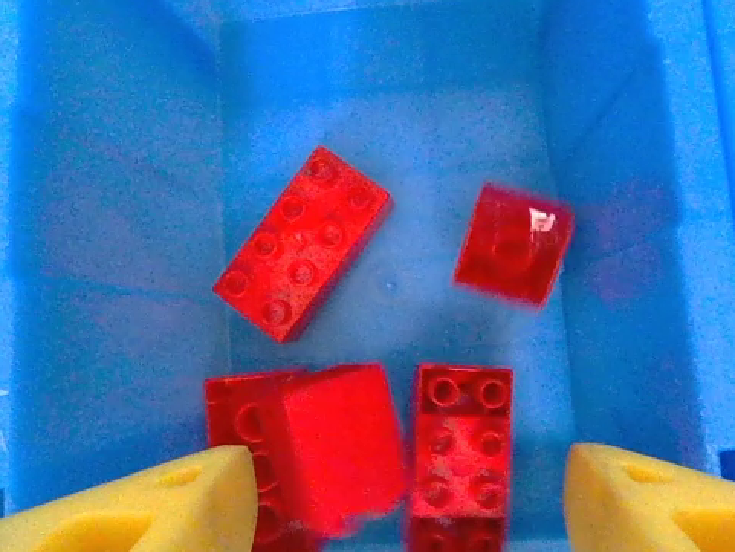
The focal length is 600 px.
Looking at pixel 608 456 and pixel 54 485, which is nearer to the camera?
pixel 608 456

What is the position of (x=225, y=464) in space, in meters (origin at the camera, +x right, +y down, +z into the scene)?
(-0.019, 0.026, 0.084)

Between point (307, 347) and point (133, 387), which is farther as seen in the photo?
point (307, 347)

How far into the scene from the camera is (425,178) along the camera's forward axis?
0.223m

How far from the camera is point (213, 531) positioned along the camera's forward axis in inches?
3.01

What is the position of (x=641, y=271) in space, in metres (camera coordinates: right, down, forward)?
(0.060, -0.001, 0.129)

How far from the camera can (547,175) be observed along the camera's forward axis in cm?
21.5

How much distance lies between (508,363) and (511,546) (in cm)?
6.4

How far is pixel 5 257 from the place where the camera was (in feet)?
0.415

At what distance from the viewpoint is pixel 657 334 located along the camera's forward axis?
12.2 centimetres

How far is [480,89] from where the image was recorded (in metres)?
0.222

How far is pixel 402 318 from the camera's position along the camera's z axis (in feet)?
0.725

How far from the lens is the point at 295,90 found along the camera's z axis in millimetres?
233

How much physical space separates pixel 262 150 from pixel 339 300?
0.216 ft

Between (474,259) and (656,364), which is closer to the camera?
(656,364)

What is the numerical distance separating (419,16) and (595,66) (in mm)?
90

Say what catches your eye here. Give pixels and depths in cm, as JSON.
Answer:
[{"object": "bright blue plastic tray", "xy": [642, 188], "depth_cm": 12.5}]

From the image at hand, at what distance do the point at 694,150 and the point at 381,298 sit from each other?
132 millimetres
